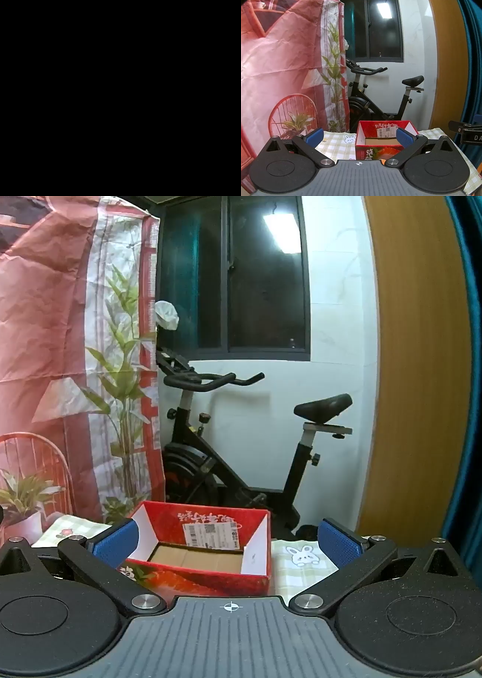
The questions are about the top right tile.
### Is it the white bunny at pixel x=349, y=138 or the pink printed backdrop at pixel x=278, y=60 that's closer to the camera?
The pink printed backdrop.

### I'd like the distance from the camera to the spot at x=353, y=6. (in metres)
Roughly 1.413 metres.

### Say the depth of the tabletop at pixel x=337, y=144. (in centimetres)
Roughly 62.8 centimetres.

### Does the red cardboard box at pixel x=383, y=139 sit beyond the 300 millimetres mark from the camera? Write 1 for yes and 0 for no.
1

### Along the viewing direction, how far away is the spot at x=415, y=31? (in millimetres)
Roughly 1113 millimetres.

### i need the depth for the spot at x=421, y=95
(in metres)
Roughly 1.339 metres.

